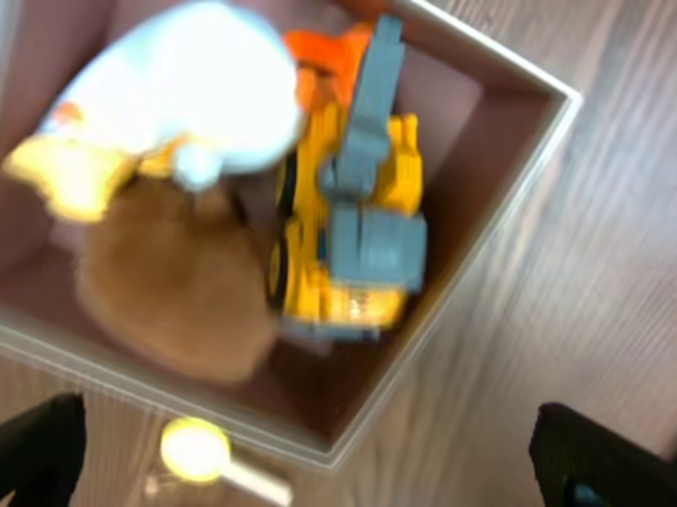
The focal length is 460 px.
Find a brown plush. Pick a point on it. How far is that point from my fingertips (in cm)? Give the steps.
Where the fingertips would meet: at (307, 416), depth ≈ 9.5 cm
Brown plush: at (172, 259), depth ≈ 20.9 cm
Forward = object depth − fingertip depth = 20.9 − 9.5 = 11.4 cm
Right of the fingertips ≈ -6.2 cm
Down from the fingertips ≈ -3.1 cm
Straight-line distance = √(forward² + right² + down²) = √(11.4² + (-6.2)² + (-3.1)²) = 13.3 cm
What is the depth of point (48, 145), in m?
0.189
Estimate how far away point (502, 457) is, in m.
0.341
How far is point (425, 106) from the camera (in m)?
0.243
